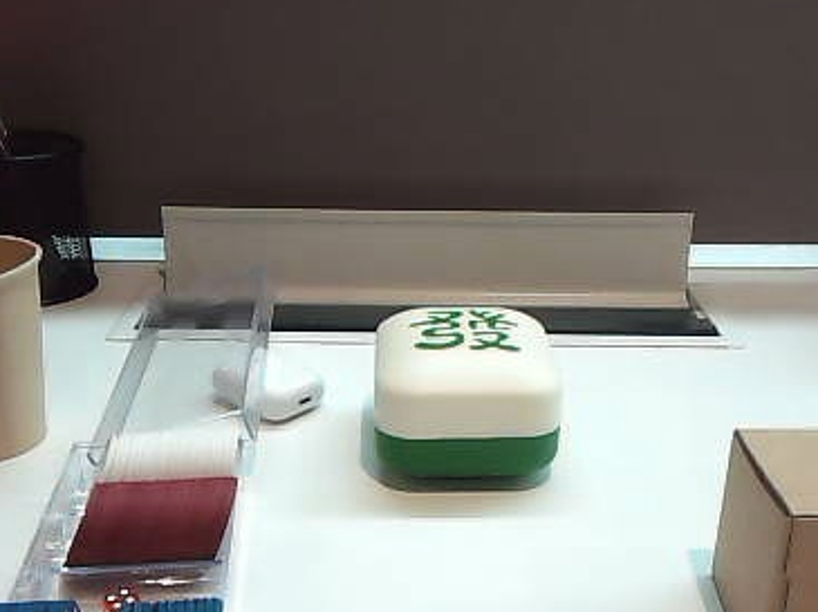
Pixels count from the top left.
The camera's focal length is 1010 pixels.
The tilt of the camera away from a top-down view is 69 degrees.
